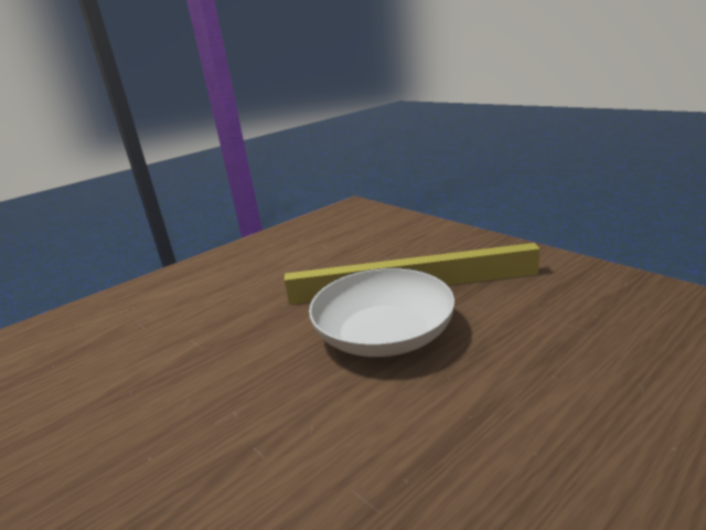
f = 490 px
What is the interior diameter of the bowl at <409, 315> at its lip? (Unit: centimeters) 10.0 centimetres
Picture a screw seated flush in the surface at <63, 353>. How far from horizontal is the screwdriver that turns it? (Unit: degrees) 90 deg
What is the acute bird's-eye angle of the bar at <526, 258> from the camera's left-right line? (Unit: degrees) 3 deg
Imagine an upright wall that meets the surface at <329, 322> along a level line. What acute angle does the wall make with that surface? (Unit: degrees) 54 deg
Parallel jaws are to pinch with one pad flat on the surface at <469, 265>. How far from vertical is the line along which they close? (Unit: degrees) 90 deg
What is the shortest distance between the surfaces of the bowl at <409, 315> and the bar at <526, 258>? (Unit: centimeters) 0.6 centimetres
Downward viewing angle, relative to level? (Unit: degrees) 26 deg
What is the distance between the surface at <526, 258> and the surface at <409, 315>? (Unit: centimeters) 11.4 centimetres
